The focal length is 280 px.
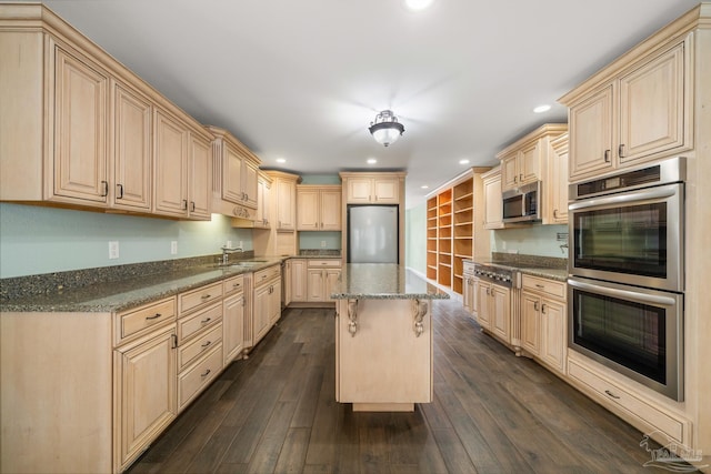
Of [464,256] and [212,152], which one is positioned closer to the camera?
[212,152]

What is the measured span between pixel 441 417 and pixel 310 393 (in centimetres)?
100

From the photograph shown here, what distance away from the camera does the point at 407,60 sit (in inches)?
77.8

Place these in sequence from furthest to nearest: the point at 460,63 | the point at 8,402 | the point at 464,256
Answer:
the point at 464,256 → the point at 460,63 → the point at 8,402

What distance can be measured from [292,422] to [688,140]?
287 cm

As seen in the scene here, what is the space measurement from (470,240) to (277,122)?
4.71 meters

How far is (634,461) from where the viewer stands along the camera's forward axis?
156 cm

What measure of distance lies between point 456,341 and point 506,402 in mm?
1266

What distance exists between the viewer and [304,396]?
7.14 ft

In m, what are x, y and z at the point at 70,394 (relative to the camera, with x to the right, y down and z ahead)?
(-1.36, 0.75, 1.32)

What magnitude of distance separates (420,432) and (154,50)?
3087mm

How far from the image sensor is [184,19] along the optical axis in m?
1.60

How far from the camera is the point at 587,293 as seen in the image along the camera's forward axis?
83.0 inches

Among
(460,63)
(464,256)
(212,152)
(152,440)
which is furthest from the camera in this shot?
(464,256)

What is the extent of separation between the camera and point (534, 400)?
2150mm

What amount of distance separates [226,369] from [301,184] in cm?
343

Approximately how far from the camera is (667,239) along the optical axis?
1.56 m

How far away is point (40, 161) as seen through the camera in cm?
131

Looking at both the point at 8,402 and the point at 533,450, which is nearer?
the point at 8,402

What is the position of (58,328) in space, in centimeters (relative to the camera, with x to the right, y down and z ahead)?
(-141, 43, 132)

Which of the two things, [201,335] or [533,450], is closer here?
[533,450]

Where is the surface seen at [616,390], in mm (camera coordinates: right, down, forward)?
(1768, 1041, 1882)

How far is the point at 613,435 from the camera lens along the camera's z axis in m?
1.77
